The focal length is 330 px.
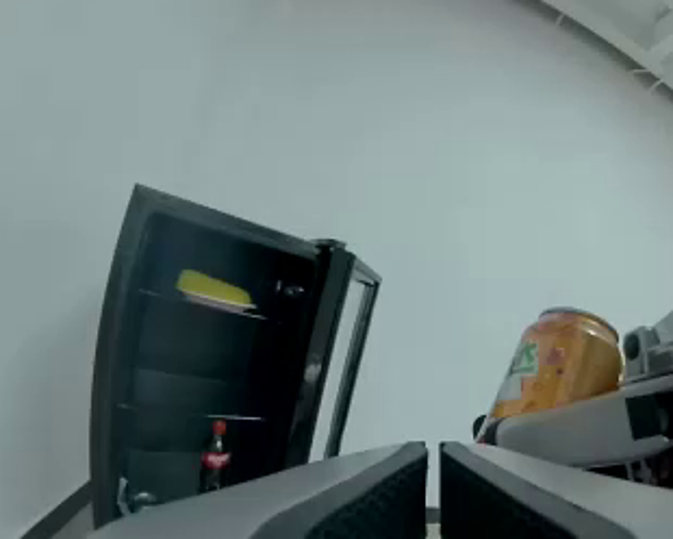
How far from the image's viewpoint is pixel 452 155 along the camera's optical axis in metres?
1.270

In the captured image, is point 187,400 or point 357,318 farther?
point 357,318

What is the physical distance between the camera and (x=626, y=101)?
4.101 ft

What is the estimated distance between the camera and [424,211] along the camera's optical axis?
4.147 ft

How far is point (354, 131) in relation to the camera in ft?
4.226

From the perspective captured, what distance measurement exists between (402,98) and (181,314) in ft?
3.768

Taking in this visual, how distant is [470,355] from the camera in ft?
4.051

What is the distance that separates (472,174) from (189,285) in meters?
1.114

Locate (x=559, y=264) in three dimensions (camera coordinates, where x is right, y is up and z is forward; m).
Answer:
(0.975, 0.031, 1.229)

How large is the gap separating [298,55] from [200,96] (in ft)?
1.428

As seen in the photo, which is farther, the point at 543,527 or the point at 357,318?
the point at 357,318

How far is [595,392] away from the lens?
0.128 m

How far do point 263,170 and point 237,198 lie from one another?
14.6 cm

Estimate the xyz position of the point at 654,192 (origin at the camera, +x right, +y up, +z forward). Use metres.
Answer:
(1.686, 0.457, 1.219)

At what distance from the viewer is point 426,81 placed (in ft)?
4.236

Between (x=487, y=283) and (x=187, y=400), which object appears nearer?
(x=187, y=400)

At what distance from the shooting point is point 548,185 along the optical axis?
4.087ft

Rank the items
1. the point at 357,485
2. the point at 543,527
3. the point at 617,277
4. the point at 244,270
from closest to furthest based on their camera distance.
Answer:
the point at 543,527 → the point at 357,485 → the point at 244,270 → the point at 617,277

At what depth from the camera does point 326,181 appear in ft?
4.210

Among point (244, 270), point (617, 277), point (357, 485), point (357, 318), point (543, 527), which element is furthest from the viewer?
point (617, 277)

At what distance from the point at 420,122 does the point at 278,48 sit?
2.275 feet

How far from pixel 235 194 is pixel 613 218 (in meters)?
1.726

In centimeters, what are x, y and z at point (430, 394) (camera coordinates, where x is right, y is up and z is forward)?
(36.5, -51.2, 123.9)
